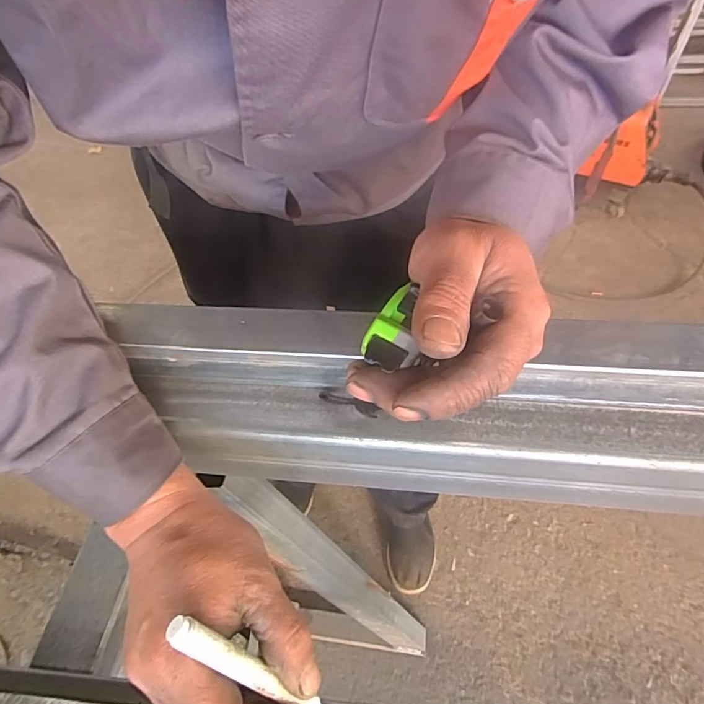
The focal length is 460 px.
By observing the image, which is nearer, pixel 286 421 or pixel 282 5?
pixel 282 5

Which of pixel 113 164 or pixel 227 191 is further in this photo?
pixel 113 164

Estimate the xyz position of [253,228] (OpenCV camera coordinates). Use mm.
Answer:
(-116, -144, 543)

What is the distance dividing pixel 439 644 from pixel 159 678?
2.923 feet

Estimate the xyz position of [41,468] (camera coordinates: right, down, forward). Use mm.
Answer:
(-163, 61, 236)

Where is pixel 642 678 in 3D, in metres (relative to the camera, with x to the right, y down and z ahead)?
(0.559, 0.629, 0.876)

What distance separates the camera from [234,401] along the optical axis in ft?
1.048

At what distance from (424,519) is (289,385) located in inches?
31.79

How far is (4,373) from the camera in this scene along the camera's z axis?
22.9 cm

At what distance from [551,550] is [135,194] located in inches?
76.53

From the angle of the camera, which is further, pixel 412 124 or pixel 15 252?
pixel 412 124

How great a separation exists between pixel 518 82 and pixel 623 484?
0.256m

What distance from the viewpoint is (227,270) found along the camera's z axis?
0.541 metres

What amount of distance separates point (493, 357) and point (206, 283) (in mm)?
426

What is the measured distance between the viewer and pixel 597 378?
277mm

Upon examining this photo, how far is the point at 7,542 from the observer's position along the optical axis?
1.066 metres

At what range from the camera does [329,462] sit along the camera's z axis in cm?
32.0

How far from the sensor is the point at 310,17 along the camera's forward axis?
0.202m

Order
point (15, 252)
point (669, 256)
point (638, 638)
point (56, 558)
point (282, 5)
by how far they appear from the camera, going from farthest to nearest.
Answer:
point (669, 256)
point (56, 558)
point (638, 638)
point (15, 252)
point (282, 5)

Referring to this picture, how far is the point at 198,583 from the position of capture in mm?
221

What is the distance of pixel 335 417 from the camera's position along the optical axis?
1.007ft

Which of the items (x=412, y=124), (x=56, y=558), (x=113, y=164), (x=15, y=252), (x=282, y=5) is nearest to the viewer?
(x=282, y=5)

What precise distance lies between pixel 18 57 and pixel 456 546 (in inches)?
42.87
